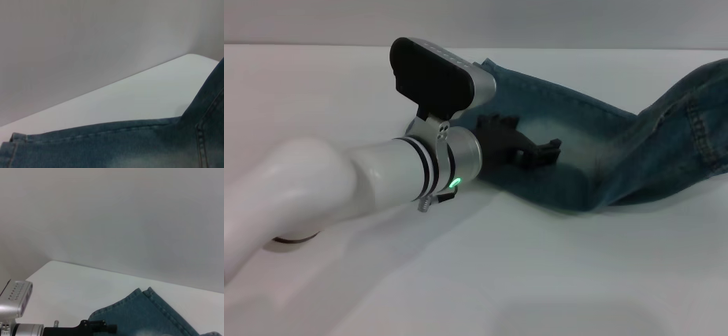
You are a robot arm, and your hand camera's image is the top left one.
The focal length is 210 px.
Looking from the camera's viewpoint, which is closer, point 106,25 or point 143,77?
point 106,25

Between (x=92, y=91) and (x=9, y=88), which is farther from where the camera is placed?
(x=92, y=91)

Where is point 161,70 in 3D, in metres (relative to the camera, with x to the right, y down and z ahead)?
(0.121, -0.033, 0.503)

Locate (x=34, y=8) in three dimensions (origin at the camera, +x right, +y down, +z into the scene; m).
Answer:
(-0.092, -0.095, 0.265)

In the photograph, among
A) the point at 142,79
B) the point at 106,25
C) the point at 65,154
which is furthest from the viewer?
the point at 142,79

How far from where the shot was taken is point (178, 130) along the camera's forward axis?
0.326 m

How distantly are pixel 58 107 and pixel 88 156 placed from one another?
116mm

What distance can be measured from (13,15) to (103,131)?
0.193 meters

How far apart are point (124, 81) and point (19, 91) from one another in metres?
0.214

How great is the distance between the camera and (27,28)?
0.271m

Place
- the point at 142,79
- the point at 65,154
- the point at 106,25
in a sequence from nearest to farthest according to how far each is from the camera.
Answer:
the point at 65,154, the point at 106,25, the point at 142,79

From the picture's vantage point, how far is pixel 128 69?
45.2 cm

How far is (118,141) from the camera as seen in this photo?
0.299 metres

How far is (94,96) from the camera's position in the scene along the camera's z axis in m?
0.394

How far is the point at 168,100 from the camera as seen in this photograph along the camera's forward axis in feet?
1.307

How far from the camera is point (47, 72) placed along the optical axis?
1.053 ft

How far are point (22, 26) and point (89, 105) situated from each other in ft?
0.552

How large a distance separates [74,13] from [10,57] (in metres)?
0.106

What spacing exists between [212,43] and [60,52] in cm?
51.8

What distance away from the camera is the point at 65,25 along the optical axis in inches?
11.94

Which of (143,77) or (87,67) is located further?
(143,77)

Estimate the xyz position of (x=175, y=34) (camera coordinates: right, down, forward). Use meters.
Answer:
(0.154, -0.118, 0.502)

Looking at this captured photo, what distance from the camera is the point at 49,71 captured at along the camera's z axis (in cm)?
32.2
